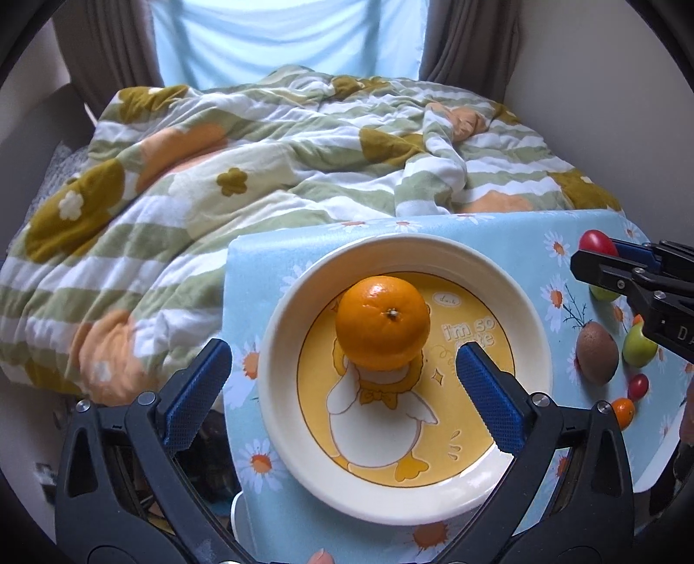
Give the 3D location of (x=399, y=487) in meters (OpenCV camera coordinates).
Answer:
(0.035, 0.142, 0.124)

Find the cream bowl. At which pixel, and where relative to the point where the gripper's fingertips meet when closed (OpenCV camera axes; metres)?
(535, 330), offset (0.143, 0.014, 0.029)

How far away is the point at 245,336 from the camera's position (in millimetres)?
188

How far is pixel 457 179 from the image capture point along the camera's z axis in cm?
49.1

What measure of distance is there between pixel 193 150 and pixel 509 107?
1.415m

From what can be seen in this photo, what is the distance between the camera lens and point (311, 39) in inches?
36.38

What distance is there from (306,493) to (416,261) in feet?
0.628

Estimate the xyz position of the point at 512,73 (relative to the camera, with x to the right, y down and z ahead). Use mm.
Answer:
(840, -968, 887)

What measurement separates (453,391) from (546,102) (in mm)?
1296

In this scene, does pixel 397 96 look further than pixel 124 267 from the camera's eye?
Yes

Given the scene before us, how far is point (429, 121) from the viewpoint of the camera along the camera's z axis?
629 mm

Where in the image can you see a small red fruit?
[637, 386]

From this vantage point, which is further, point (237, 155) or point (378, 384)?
point (237, 155)

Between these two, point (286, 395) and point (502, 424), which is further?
point (286, 395)

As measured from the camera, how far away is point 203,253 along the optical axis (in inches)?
17.63

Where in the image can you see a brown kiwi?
[597,352]

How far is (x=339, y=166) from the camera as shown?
22.72 inches

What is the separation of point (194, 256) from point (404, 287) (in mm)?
430

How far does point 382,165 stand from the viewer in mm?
580

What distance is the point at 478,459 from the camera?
131mm

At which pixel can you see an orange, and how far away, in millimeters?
(383,322), 141 millimeters
